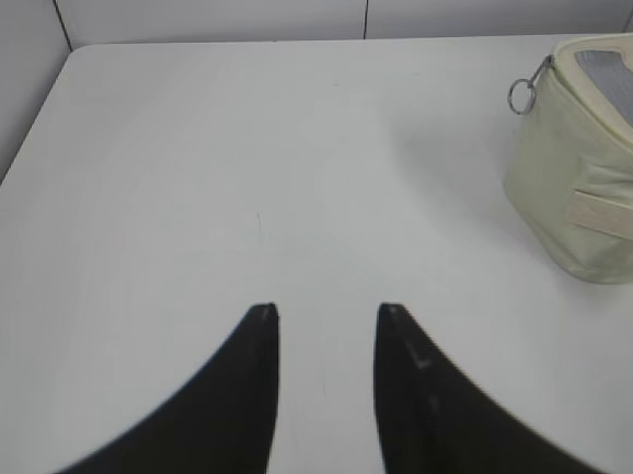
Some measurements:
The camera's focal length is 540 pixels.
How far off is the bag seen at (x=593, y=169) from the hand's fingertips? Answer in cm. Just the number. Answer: 32.0
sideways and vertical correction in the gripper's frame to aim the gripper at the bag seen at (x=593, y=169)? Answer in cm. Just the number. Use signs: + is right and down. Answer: 18.6, 4.1
